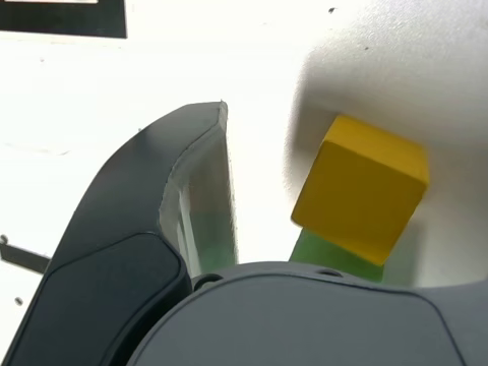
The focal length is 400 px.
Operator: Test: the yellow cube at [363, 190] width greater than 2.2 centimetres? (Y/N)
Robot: Y
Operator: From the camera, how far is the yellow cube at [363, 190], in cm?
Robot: Somewhere near 14.7 centimetres.
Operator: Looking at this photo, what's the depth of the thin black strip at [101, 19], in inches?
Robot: 8.6 inches.
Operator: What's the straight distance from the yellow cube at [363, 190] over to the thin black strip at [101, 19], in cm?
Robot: My estimate is 16.3 centimetres.
